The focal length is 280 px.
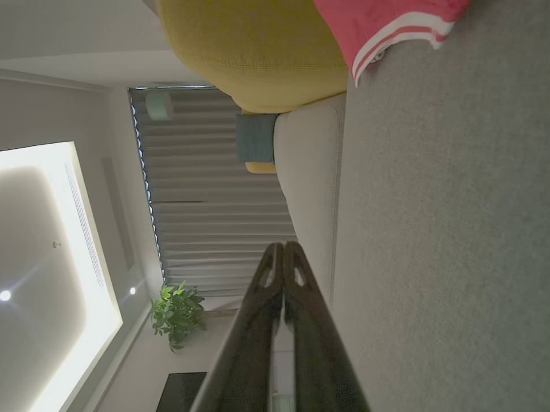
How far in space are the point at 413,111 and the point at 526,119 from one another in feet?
0.289

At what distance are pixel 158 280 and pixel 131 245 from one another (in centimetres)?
67.3

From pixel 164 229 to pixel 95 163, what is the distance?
1240 millimetres

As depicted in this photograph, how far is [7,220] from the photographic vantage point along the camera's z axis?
2190 millimetres

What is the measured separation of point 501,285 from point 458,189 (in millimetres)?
56

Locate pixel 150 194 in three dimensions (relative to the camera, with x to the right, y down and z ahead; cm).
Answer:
(-172.0, -15.0, 397.8)

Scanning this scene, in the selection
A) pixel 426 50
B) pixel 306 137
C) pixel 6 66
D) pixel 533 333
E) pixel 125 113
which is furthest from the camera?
pixel 125 113

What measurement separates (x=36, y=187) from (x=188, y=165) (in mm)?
1709

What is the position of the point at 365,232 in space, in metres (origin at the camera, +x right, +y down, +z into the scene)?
(0.094, 0.027, 0.289)

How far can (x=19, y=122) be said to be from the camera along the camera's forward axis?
2.269 meters

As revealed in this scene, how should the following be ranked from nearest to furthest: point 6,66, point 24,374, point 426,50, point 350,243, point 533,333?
point 533,333, point 426,50, point 350,243, point 6,66, point 24,374

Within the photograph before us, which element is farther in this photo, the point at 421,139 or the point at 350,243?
the point at 350,243

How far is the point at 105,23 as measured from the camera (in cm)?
166.4

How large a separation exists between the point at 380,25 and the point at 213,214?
3.971 meters

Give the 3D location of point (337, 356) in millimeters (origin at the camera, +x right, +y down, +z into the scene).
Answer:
(13, 32, 58)

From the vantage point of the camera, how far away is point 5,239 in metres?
2.173

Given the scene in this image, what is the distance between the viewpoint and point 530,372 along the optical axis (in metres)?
0.114

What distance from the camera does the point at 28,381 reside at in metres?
2.258

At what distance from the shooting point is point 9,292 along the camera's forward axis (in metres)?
2.169

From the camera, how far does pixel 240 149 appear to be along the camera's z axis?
2933mm

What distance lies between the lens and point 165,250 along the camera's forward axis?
4.207 metres

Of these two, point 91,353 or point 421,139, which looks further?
point 91,353

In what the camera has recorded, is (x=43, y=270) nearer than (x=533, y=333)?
No
